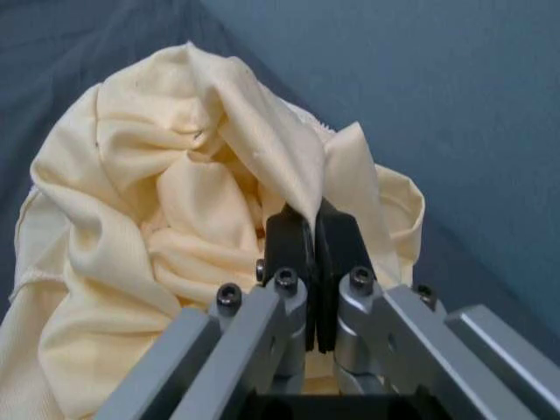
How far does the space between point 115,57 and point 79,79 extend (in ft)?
0.158

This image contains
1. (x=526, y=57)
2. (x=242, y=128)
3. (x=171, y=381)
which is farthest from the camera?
(x=526, y=57)

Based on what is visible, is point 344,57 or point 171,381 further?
point 344,57

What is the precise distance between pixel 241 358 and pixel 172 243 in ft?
0.262

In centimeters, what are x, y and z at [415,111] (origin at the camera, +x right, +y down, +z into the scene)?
(17.2, -9.4, 35.4)

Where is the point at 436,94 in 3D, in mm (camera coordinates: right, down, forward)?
(187, -105, 334)

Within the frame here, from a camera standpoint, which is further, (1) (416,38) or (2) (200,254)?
(1) (416,38)

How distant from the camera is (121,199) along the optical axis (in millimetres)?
140

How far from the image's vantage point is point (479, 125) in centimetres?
31.9

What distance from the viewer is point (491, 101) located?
1.005ft

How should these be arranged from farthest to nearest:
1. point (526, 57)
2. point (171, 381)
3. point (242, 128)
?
point (526, 57) > point (242, 128) > point (171, 381)

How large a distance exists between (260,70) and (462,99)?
0.271 meters

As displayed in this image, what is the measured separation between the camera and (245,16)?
44.7 cm

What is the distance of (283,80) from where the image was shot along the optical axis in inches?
17.53

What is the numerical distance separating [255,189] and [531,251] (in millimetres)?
364

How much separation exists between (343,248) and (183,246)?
0.072 metres

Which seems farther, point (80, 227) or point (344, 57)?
point (344, 57)

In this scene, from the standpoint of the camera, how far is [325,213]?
117 mm

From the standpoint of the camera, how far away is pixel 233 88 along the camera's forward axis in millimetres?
121

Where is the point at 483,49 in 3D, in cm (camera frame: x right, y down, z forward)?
(21.6, -12.8, 29.6)

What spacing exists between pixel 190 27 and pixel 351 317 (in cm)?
42.5

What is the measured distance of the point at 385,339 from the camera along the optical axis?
79mm

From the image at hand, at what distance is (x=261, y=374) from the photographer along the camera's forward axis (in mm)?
71
